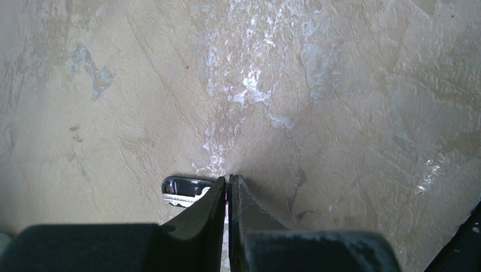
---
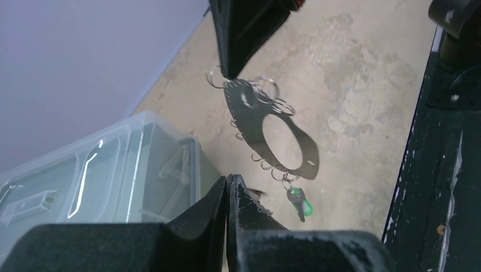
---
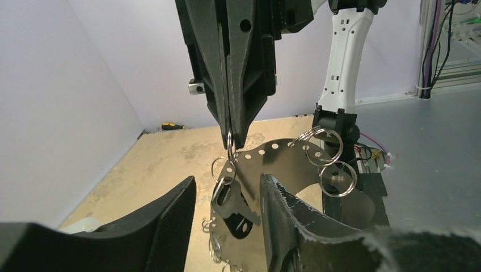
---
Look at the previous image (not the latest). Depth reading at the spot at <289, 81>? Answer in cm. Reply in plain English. About 55.5cm from the camera.
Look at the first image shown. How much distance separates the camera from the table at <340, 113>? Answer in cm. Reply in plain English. Roughly 12.6cm.
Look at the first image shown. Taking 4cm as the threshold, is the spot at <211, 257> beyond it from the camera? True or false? True.
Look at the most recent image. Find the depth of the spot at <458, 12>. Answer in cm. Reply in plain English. That's 96.1cm.
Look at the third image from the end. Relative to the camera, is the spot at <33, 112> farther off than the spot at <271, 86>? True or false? True.
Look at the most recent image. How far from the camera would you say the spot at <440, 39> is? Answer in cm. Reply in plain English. Its depth is about 62.7cm.
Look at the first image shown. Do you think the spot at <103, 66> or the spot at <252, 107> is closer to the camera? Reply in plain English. The spot at <252, 107>, I think.
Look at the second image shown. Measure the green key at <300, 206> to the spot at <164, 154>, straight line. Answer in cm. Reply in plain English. Straight line: 22.9cm.
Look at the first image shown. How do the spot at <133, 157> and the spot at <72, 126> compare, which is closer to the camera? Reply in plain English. The spot at <133, 157> is in front.
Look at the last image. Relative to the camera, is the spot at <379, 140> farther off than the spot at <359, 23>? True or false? True.
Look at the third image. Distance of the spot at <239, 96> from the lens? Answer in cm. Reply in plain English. Approximately 15.5cm.
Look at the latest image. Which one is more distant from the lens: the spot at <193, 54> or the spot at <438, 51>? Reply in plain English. That's the spot at <438, 51>.
